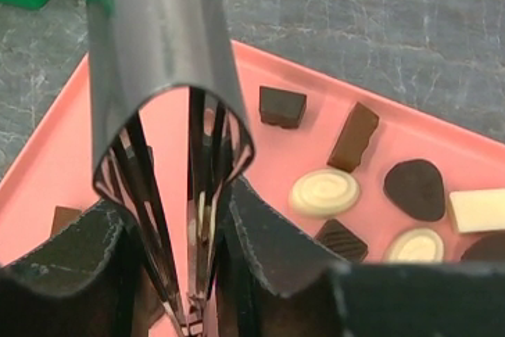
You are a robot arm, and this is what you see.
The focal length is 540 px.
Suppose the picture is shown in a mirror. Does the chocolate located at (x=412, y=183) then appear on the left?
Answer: Yes.
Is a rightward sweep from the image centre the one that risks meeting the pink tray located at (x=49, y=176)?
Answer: No.
